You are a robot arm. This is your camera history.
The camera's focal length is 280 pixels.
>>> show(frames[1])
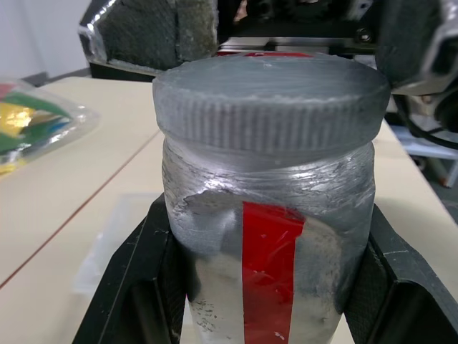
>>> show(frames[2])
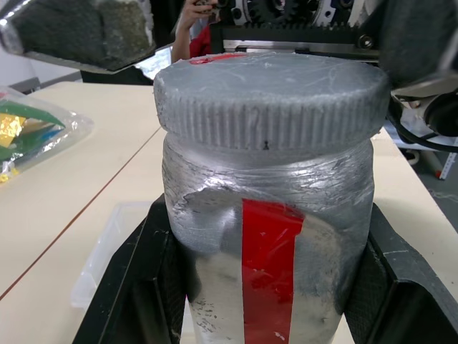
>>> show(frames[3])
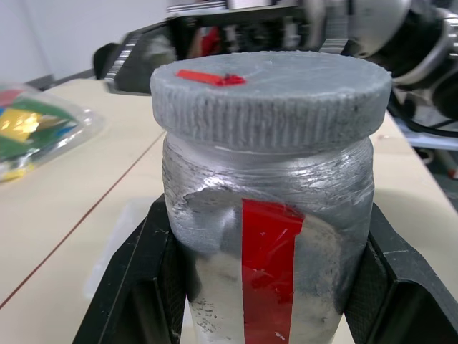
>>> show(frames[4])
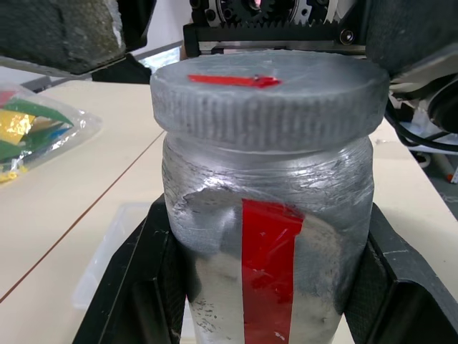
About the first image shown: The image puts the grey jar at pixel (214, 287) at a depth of 3 in.
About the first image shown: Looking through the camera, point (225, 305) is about 3 in away.
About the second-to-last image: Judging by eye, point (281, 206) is 2 in from the camera.
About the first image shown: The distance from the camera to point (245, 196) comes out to 2 in.
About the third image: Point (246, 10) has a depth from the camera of 5 in.
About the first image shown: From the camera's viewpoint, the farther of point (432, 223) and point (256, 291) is point (432, 223).
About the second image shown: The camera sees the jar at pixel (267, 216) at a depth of 2 in.
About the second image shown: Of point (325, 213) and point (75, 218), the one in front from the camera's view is point (325, 213).
